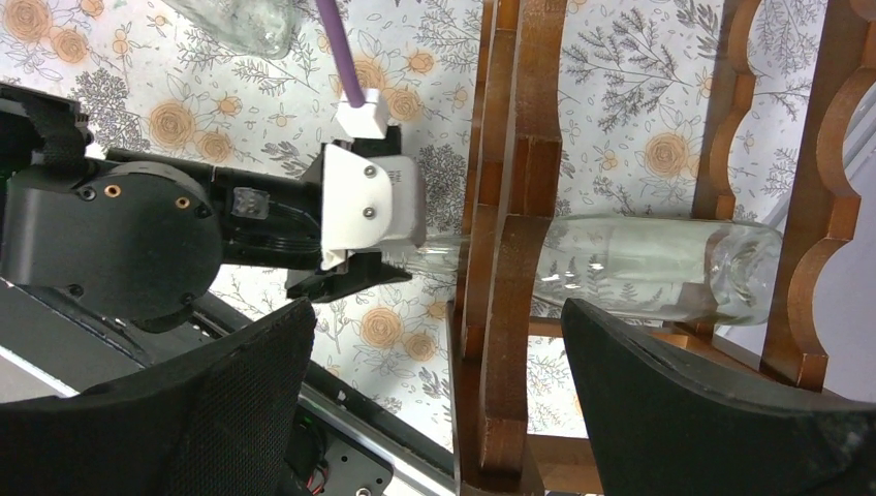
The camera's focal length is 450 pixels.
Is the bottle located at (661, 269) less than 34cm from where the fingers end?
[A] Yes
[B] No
[A] Yes
